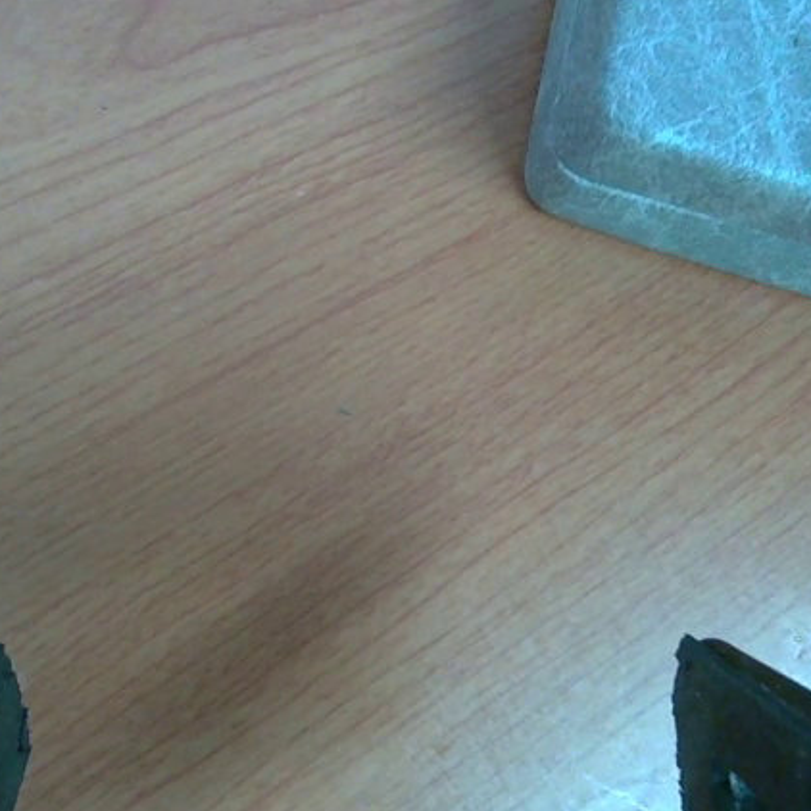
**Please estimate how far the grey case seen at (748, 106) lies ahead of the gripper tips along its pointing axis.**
about 6.1 centimetres

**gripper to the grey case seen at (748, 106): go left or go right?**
right

